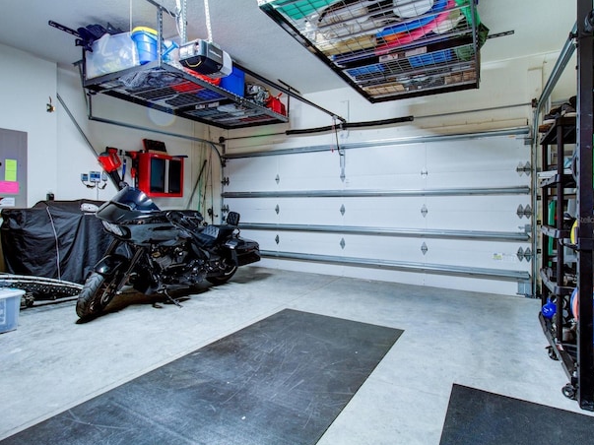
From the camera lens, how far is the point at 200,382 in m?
2.11

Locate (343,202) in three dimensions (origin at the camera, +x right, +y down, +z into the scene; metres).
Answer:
(0.74, -0.33, 5.41)

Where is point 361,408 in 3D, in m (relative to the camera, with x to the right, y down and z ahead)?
(0.35, 1.02, 1.86)

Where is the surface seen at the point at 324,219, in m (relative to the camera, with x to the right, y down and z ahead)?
(0.46, -0.06, 5.58)

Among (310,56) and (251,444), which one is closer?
(251,444)

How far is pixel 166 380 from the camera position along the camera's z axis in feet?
6.95

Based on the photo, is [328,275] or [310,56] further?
[328,275]

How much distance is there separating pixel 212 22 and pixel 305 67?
1514 mm

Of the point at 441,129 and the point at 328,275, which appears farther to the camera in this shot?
the point at 328,275

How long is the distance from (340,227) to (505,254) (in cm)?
229

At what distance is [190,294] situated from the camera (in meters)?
4.19

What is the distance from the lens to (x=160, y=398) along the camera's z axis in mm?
1925

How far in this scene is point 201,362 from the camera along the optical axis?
2.37 metres

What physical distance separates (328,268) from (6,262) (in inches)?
164

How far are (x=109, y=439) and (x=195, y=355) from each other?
905 mm

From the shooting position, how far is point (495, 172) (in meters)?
4.31

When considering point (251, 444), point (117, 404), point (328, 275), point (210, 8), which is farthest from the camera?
point (328, 275)

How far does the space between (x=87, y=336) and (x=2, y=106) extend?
299 cm

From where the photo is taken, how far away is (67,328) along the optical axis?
2.99 meters

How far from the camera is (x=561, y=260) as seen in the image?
2277 millimetres

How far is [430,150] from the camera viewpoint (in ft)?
15.5

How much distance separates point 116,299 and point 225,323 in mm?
1582

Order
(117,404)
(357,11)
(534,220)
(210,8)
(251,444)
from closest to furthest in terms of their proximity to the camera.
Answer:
(251,444)
(117,404)
(357,11)
(210,8)
(534,220)
